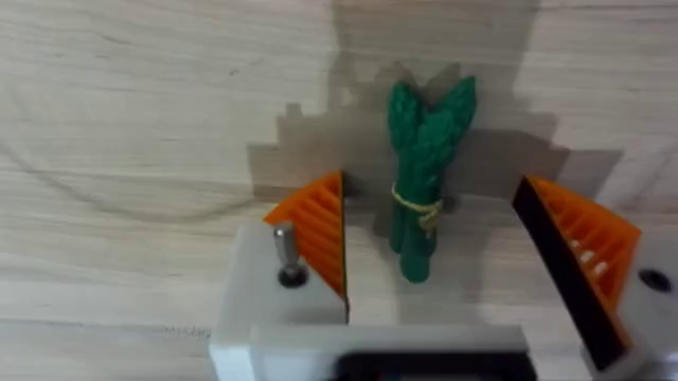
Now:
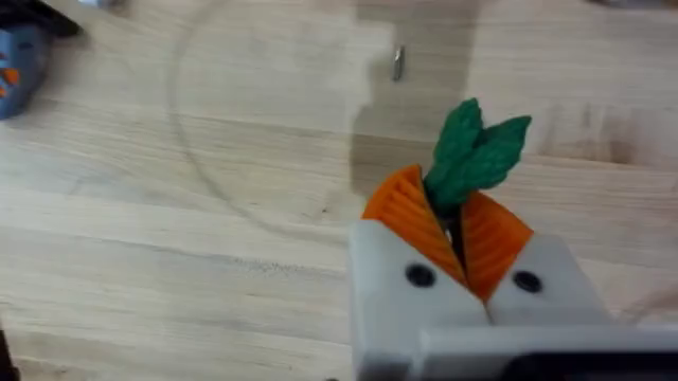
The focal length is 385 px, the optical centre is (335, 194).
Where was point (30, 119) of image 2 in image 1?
out of view
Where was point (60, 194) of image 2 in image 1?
out of view
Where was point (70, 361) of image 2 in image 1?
out of view
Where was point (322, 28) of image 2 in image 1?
out of view
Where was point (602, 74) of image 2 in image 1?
out of view
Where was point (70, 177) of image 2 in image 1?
out of view
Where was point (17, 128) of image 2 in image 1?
out of view
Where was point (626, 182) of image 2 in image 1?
out of view
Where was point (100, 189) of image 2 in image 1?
out of view
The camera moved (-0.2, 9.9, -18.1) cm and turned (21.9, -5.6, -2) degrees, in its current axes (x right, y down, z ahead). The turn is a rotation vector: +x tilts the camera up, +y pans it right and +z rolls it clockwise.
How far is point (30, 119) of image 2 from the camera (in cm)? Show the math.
Same point in image 1: out of view, so can't triangulate
Depth ≈ 37.4 cm
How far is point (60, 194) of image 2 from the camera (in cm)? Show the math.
Same point in image 1: out of view, so can't triangulate
Depth ≈ 38.5 cm
